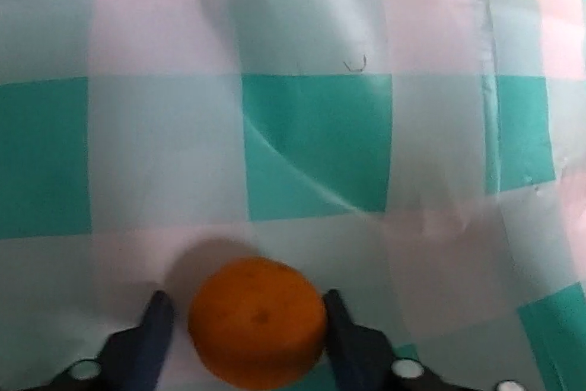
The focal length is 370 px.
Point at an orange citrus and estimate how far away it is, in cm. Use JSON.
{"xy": [257, 316], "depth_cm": 9.7}
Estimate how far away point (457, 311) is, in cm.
12.7
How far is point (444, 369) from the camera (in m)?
0.112
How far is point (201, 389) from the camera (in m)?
0.111
